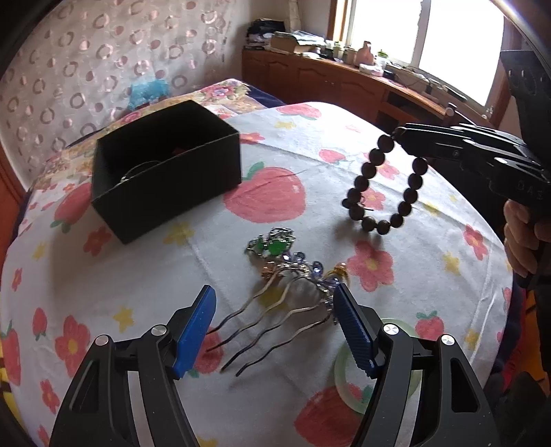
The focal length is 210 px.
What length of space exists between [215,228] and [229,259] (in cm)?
3.2

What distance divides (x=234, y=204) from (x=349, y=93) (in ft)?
4.462

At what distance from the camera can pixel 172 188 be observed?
14.9 centimetres

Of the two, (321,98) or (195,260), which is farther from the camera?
(321,98)

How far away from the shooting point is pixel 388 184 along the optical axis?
0.726 ft

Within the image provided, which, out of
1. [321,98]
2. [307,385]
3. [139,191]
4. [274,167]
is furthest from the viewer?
[321,98]

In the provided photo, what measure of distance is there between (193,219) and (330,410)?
7.03 inches

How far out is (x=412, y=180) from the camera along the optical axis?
12.8 centimetres

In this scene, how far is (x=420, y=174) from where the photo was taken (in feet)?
0.398

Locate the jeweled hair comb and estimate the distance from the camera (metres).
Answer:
[298, 267], 0.147 metres

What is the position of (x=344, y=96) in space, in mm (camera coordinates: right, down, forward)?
(454, -907, 1125)

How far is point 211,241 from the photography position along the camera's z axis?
0.161m

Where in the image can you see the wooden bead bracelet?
[384,186]

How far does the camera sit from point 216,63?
1464 mm

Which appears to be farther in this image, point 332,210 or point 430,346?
point 332,210

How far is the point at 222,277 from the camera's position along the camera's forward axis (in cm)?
14.5

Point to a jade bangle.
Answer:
(341, 375)

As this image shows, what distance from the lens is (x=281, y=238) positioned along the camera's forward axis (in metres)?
0.157

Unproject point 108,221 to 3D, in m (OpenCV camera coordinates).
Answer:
(-0.126, -0.009, 0.124)

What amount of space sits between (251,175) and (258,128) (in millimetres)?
108
